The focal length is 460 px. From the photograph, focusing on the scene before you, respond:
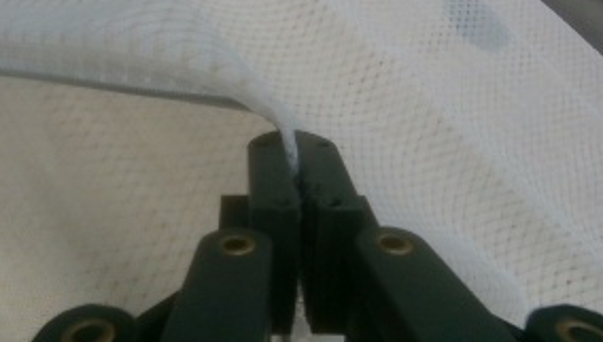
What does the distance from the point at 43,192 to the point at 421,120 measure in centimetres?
19.3

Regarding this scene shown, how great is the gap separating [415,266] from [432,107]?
0.213 meters

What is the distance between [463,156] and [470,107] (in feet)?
0.130

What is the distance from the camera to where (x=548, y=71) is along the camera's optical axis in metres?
0.333

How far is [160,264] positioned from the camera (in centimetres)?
17.7

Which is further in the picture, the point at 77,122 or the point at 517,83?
the point at 517,83

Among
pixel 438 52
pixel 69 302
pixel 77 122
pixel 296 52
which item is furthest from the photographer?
pixel 438 52

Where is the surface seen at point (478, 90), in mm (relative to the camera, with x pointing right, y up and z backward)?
(108, 50, -296)

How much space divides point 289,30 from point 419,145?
94 mm

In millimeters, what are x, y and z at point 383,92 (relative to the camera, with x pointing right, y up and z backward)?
(44, 44, -260)

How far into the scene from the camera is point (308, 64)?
0.250 meters

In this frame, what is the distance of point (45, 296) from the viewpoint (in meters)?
0.157

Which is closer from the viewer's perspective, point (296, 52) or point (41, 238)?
point (41, 238)

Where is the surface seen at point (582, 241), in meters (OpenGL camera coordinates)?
(0.153, -0.038, -0.277)

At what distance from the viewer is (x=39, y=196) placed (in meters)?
0.168

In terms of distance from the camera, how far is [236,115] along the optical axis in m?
0.217

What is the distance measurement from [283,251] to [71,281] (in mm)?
116

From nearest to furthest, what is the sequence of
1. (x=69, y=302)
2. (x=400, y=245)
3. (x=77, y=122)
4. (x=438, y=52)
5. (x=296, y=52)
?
(x=400, y=245) → (x=69, y=302) → (x=77, y=122) → (x=296, y=52) → (x=438, y=52)

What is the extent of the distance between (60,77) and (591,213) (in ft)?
0.963

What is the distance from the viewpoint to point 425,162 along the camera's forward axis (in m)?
0.253

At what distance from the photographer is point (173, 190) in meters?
0.191

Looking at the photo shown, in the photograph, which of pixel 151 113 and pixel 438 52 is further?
pixel 438 52

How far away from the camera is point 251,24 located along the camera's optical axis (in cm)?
24.5
